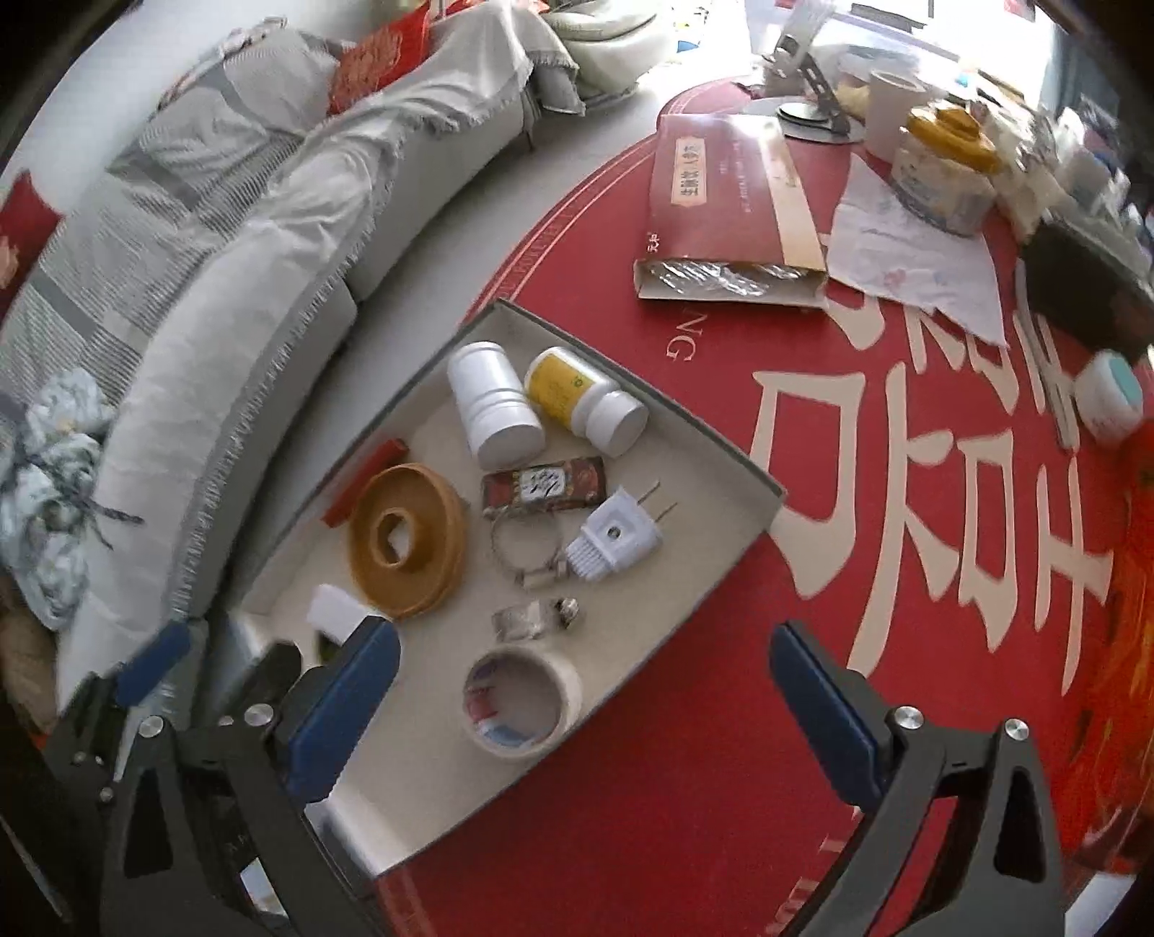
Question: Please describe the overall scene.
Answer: An open, shallow box holding assorted small household items rests on a red surface decorated with large pale characters. A covered sofa with red cushions stands to one side, and various containers and other objects are gathered at the far end of the surface. The dark jaws of a gripper with blue pads appear in the foreground.

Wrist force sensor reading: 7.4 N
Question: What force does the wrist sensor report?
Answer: 7.4 N

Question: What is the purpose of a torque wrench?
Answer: A torque wrench is used to tighten a fastener to a specified torque.

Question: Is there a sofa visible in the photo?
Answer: Yes, a sofa with light-coloured covers is visible.

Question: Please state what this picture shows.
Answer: The picture shows a gripper above a red surface, with an open box of small household items in a room furnished with a sofa.

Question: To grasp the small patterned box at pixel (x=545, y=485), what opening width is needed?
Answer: approximately 25 millimetres

